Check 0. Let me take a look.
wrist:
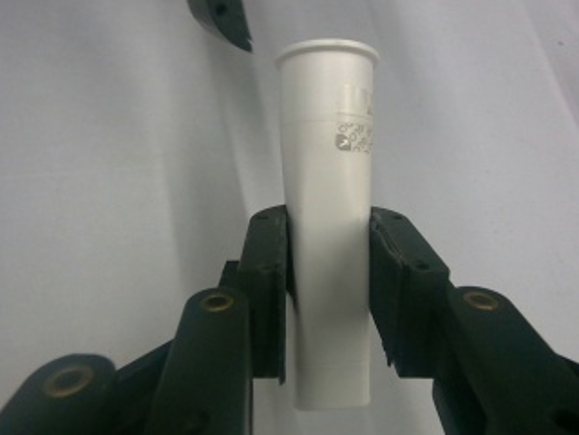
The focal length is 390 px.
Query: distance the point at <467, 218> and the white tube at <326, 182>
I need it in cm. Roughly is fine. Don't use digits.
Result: Twelve centimetres
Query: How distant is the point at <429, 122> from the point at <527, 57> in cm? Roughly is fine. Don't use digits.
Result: Ten centimetres
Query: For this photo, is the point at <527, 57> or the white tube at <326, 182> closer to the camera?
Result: The white tube at <326, 182>
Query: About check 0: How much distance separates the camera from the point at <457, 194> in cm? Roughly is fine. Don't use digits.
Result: Eighteen centimetres
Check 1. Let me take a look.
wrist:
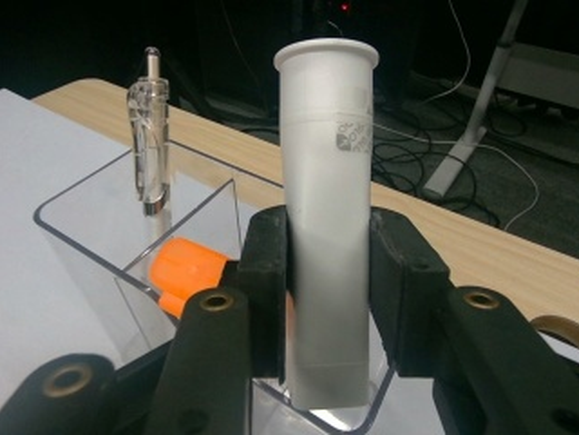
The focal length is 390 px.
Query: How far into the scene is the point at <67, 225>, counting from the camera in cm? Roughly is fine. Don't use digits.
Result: Fourteen centimetres
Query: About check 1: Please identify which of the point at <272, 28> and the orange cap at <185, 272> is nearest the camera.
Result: The orange cap at <185, 272>
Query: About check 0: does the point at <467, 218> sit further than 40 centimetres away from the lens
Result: No
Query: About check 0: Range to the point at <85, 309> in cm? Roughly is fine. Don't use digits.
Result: Twelve centimetres
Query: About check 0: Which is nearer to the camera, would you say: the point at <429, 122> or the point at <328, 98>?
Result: The point at <328, 98>
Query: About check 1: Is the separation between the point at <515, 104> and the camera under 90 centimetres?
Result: No
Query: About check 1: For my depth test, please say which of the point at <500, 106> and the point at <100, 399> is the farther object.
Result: The point at <500, 106>
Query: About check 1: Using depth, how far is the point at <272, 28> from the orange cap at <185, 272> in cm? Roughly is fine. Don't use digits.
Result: One hundred forty-one centimetres
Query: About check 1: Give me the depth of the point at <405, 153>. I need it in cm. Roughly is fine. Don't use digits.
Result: One hundred forty-two centimetres
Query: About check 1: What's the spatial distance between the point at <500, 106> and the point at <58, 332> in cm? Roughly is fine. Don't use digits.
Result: One hundred eighty-nine centimetres
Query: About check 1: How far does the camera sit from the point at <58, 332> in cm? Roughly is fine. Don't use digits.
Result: Twenty-two centimetres
